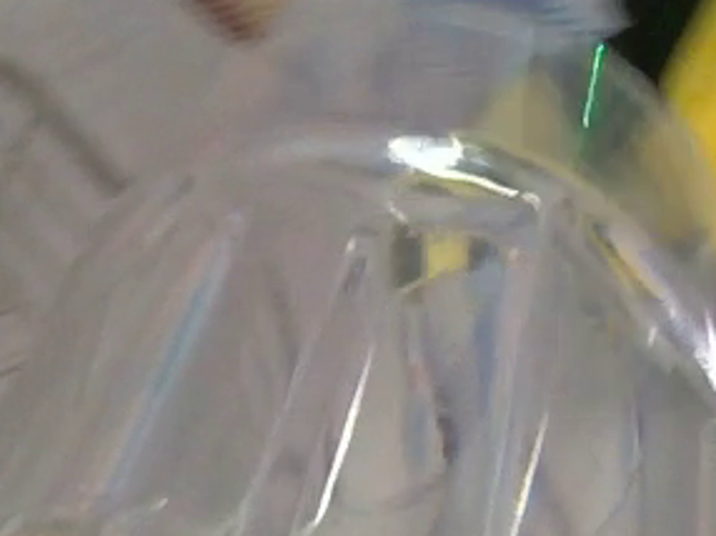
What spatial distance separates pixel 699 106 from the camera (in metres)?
0.17

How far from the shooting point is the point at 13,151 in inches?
23.07

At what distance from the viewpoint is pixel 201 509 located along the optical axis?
0.06 m

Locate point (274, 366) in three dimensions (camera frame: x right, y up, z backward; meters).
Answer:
(-0.006, -0.007, -0.068)

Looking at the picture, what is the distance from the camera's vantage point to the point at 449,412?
0.07 metres

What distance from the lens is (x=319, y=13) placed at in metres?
0.84

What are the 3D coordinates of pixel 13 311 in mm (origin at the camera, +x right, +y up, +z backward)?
(-180, -22, -504)

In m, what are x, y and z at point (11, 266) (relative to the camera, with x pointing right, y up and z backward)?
(-0.188, 0.001, -0.524)

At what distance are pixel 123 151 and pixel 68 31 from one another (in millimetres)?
117

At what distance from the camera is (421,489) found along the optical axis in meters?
0.06

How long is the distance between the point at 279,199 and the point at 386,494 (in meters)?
0.03

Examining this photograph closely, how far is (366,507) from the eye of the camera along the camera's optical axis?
0.06 meters

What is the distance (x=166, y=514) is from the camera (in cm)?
5.8

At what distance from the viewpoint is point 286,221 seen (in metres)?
0.08
